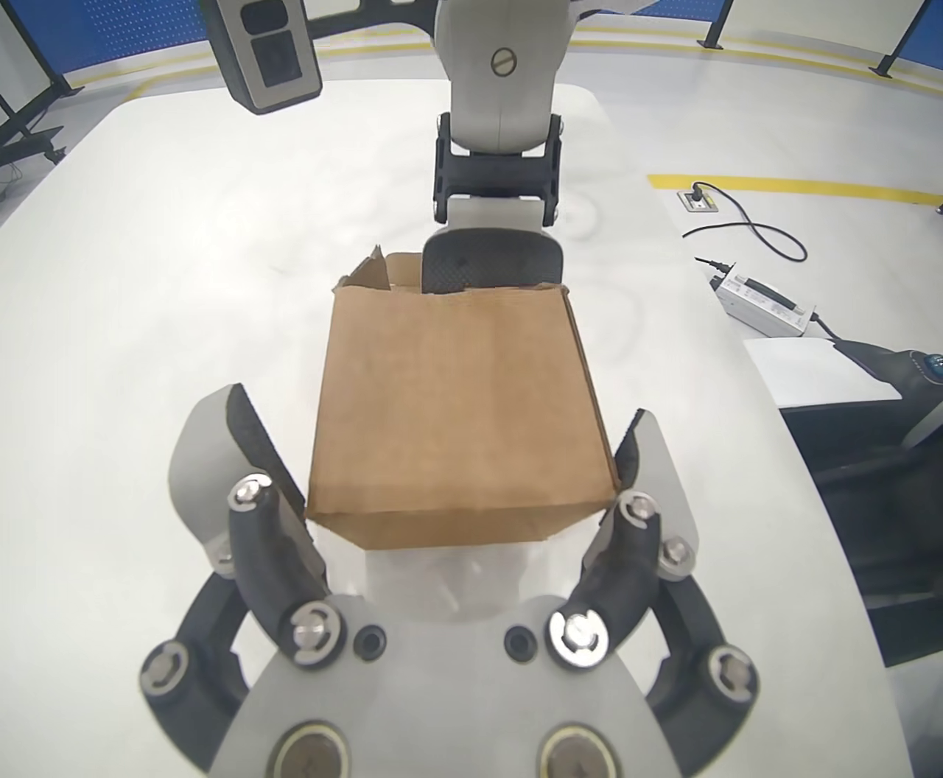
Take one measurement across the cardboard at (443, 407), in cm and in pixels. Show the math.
Real span ≈ 8.3 cm
Edges: (321, 391), (602, 428)
Apparent span = √((602 - 321)² + (428 - 391)²) = 283 px
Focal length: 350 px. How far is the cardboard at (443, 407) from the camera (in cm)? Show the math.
Distance from the camera = focal length · real span / apparent span = 350 · 8.3 / 283 = 10.3 cm
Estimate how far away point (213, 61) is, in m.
2.120
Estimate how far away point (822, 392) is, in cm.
47.2
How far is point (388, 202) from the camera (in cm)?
28.7
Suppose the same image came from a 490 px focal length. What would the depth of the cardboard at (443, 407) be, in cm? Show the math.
Distance from the camera = focal length · real span / apparent span = 490 · 8.3 / 283 = 14.4 cm
